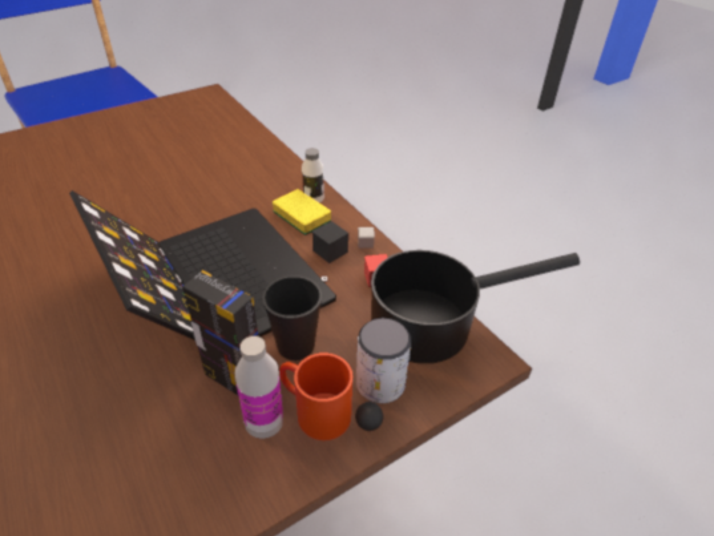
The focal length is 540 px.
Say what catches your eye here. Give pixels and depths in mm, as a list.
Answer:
- cup (290, 303): 860 mm
- bottle (258, 389): 677 mm
- can (382, 359): 730 mm
- pot (440, 297): 964 mm

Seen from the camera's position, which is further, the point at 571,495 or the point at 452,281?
the point at 571,495

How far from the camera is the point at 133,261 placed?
84.0cm

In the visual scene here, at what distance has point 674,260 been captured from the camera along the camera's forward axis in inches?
79.00

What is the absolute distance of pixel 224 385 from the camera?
808mm

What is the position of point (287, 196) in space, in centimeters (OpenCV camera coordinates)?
(-14.8, -15.3, 114.0)

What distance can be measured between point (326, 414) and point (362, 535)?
0.687 metres

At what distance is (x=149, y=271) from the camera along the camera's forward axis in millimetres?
859

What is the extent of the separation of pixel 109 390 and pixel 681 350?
162.8cm

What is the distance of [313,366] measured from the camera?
29.78 inches

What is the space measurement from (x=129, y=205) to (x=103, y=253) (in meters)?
0.417

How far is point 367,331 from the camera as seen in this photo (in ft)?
2.490

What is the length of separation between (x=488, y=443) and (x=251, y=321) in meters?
0.953

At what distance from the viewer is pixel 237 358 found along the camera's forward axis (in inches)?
28.74

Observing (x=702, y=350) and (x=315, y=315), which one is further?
(x=702, y=350)

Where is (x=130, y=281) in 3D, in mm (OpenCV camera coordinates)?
(-326, 19, 764)

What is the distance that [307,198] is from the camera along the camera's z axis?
1135 millimetres
